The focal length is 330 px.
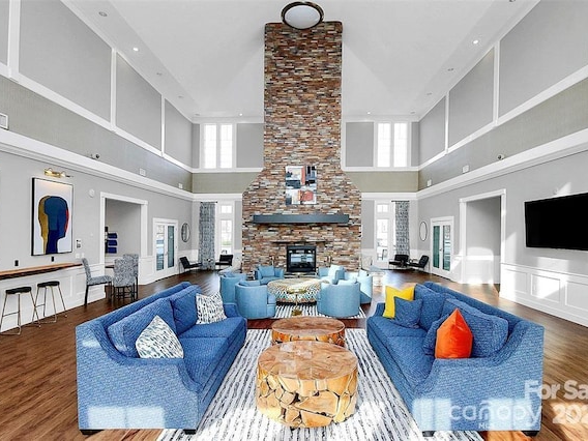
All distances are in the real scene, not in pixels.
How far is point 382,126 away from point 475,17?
6337 mm

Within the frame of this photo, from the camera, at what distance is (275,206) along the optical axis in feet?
29.5

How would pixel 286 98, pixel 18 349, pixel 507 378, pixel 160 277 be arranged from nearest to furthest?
pixel 507 378 < pixel 18 349 < pixel 286 98 < pixel 160 277

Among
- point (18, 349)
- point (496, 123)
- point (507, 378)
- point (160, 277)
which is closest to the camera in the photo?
point (507, 378)

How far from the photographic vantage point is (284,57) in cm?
864

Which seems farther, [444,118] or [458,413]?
[444,118]

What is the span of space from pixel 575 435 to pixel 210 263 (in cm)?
1170

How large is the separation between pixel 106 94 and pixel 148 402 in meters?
7.22

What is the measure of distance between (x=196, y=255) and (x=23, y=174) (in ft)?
26.2

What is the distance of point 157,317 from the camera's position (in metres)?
3.02

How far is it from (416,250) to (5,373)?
12.1 meters

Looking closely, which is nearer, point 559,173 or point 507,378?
point 507,378

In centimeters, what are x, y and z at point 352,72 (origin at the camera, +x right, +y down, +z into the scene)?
(173, -434, 973)

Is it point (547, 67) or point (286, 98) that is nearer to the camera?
point (547, 67)

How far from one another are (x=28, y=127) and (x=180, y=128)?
6.97 m

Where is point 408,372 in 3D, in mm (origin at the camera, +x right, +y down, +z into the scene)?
(932, 1233, 2679)

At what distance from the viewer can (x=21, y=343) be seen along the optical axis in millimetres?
4529

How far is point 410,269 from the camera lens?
12.5 metres

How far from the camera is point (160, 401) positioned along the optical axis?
2394 millimetres

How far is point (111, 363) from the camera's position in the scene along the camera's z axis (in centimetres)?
240

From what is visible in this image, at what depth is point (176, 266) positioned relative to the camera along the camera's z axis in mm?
11652

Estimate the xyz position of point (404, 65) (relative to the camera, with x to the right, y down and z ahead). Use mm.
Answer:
(3013, -4219, 8990)

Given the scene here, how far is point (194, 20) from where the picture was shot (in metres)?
7.08
